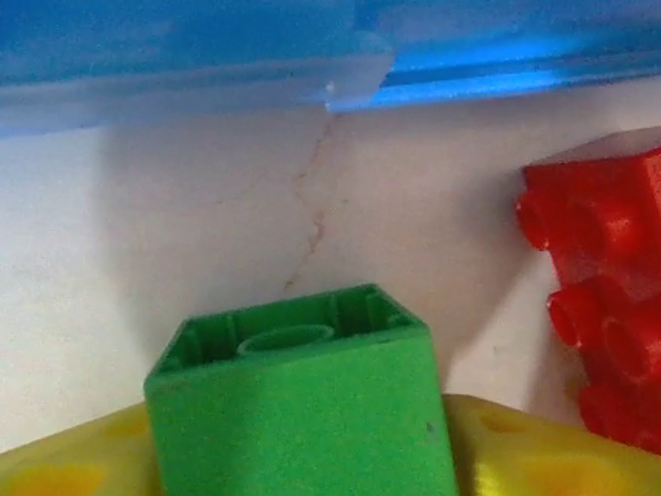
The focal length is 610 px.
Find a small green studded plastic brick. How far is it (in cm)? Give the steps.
Position in the image: (296, 408)
Opposite edges: (161, 472), (445, 422)
Size in pixels = √((445 − 161)² + (472 − 422)²) = 288 px
Physical size ≈ 3.1 cm
Depth = focal length × physical size ÷ size in pixels = 610 × 3.1 ÷ 288 = 6.6 cm
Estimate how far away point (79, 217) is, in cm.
9.4
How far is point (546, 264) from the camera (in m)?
0.099
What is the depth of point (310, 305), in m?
0.092
